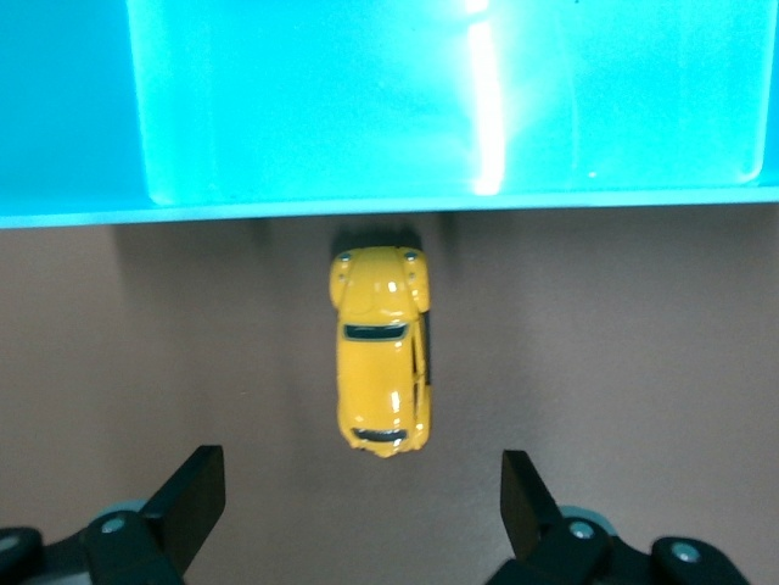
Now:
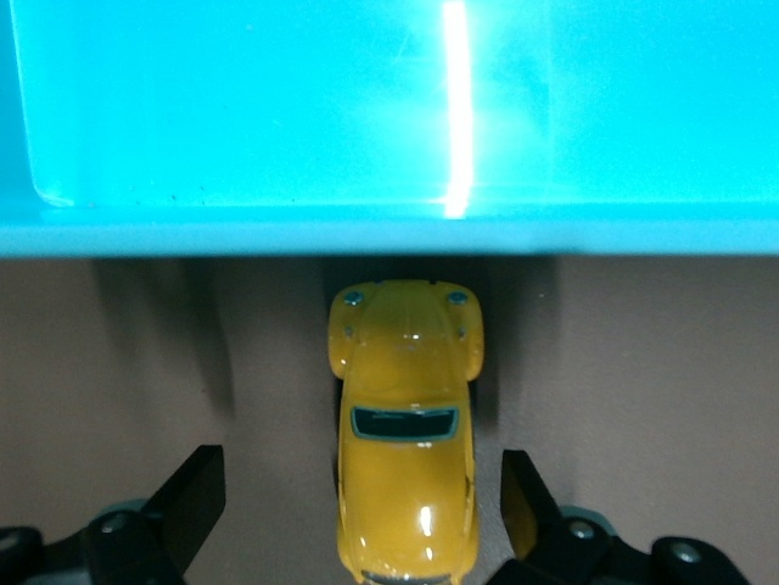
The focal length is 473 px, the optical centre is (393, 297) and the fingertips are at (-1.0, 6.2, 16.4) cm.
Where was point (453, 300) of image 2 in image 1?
[407, 257]
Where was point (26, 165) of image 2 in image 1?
[143, 180]
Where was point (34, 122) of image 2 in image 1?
[148, 153]
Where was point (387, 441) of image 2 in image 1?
[363, 344]
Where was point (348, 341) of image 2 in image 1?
[342, 284]
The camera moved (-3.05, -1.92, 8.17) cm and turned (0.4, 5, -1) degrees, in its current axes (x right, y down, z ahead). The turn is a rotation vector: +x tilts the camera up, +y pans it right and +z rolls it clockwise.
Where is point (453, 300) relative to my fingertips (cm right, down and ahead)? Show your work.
Same point in image 1: (407, 257)
Lens distortion: small
Corrected for the turn = (407, 257) rotated by (-0.4, -5, 1) degrees = (366, 260)
Disparity in x = 366 − 453 = -87 px
Pixels from centre = 366 − 393 = -27 px
Depth = (focal length × move right − pixels from centre × move ahead) ÷ disparity = (473 × (-3.05) − (-27) × 8.17) ÷ (-87) = (-1442.65 − (-220.59)) ÷ (-87) = -1222.06 ÷ (-87) = 14.0 cm
Right of the camera = (x − centre x) × depth ÷ focal length = (453 − 393) × 14.0 ÷ 473 = 1.8 cm
Down from the camera = (y − centre y) × depth ÷ focal length = (300 − 297) × 14.0 ÷ 473 = 0.1 cm
From the fingertips = (right, down, depth) − fingertips = (1.8, 0.1, 14.0) − (-1.0, 6.2, 16.4) = (2.8, -6.1, -2.4) cm
Between the fingers? no
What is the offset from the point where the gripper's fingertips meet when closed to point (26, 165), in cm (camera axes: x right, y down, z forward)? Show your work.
Same point in image 1: (143, 180)
Lens distortion: small
Corrected for the turn = (143, 180) rotated by (-0.4, -5, 1) degrees = (90, 173)
Disparity in x = 90 − 26 = 64 px
Pixels from centre = 90 − 393 = -303 px
Depth = (focal length × move right − pixels from centre × move ahead) ÷ disparity = (473 × (-3.05) − (-303) × 8.17) ÷ 64 = (-1442.65 − (-2475.51)) ÷ 64 = 1032.86 ÷ 64 = 16.1 cm
Right of the camera ≈ -12.6 cm
Down from the camera ≈ -4.6 cm
From the fingertips = (right, down, depth) − fingertips = (-12.6, -4.6, 16.1) − (-1.0, 6.2, 16.4) = (-11.6, -10.8, -0.3) cm
Between the fingers? no
